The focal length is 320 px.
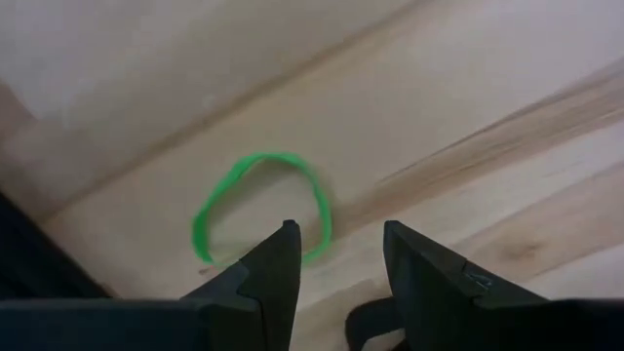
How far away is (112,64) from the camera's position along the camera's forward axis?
0.110m

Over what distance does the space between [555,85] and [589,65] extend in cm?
1.3

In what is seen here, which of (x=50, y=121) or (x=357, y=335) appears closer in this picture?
(x=50, y=121)

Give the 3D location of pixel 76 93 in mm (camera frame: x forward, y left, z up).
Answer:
(113, 86, 31)

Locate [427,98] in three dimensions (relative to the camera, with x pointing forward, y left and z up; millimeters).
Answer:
(119, -43, 30)

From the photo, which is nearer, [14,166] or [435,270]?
[435,270]

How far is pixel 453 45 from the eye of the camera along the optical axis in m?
0.112

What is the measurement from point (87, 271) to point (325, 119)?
0.127 m

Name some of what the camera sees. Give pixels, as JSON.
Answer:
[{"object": "green rubber band", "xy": [258, 209]}]

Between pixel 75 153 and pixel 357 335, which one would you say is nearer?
pixel 75 153

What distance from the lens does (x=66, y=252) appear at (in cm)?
13.7

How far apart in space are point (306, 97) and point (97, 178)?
90 millimetres

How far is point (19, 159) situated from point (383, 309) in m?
0.164

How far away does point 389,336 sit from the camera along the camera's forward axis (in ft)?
0.491

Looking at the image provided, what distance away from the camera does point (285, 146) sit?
124mm

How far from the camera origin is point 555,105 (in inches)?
4.80

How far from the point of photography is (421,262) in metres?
0.076

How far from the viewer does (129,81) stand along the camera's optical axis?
0.112 m
